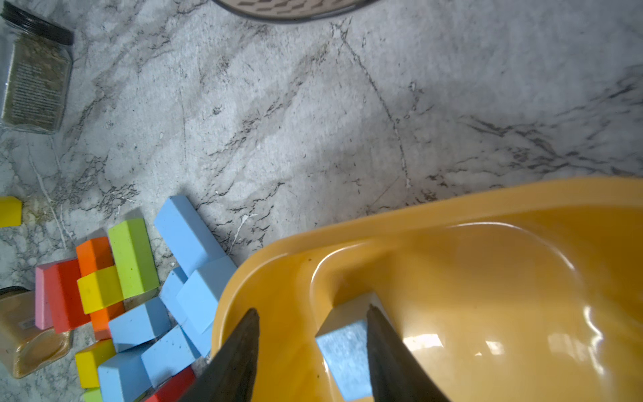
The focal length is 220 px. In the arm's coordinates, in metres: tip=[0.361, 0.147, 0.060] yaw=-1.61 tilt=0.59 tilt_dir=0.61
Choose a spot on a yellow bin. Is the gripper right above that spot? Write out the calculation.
Yellow bin: pixel (503, 275)
Where the gripper would land: (340, 287)
Gap right in the image ≈ 0.077 m
Gap up in the image ≈ 0.017 m
Image right, in the arm's axes = (cos(yaw), sin(yaw)) = (cos(-1.61), sin(-1.61)) = (-0.039, -0.999)
Image up, in the arm's axes = (-sin(yaw), cos(yaw)) = (0.999, -0.039)
Move = gap right * image right + gap up * image up = 0.077 * (-0.039, -0.999) + 0.017 * (0.999, -0.039) = (0.014, -0.078) m
Target = tip + move = (0.361, 0.147) + (0.014, -0.078) = (0.375, 0.069) m
Length of the move = sqrt(0.014^2 + (-0.078)^2) = 0.079 m
Lined up (within 0.02 m)? 0.079 >= 0.02, so no
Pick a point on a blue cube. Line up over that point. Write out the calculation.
Blue cube: pixel (199, 293)
Where the gripper would land: (340, 287)
Gap right in the image ≈ -0.089 m
Gap up in the image ≈ -0.010 m
Image right, in the arm's axes = (cos(yaw), sin(yaw)) = (cos(-1.61), sin(-1.61)) = (-0.039, -0.999)
Image up, in the arm's axes = (-sin(yaw), cos(yaw)) = (0.999, -0.039)
Move = gap right * image right + gap up * image up = -0.089 * (-0.039, -0.999) + (-0.010) * (0.999, -0.039) = (-0.007, 0.089) m
Target = tip + move = (0.361, 0.147) + (-0.007, 0.089) = (0.354, 0.236) m
Length of the move = sqrt((-0.007)^2 + 0.089^2) = 0.089 m
Already lined up (within 0.02 m)? 0.089 >= 0.02, so no
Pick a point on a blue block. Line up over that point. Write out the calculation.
Blue block: pixel (188, 238)
Where the gripper would land: (340, 287)
Gap right in the image ≈ -0.114 m
Gap up in the image ≈ 0.020 m
Image right, in the arm's axes = (cos(yaw), sin(yaw)) = (cos(-1.61), sin(-1.61)) = (-0.039, -0.999)
Image up, in the arm's axes = (-sin(yaw), cos(yaw)) = (0.999, -0.039)
Move = gap right * image right + gap up * image up = -0.114 * (-0.039, -0.999) + 0.020 * (0.999, -0.039) = (0.024, 0.113) m
Target = tip + move = (0.361, 0.147) + (0.024, 0.113) = (0.385, 0.260) m
Length of the move = sqrt(0.024^2 + 0.113^2) = 0.116 m
Already lined up (within 0.02 m)? 0.116 >= 0.02, so no
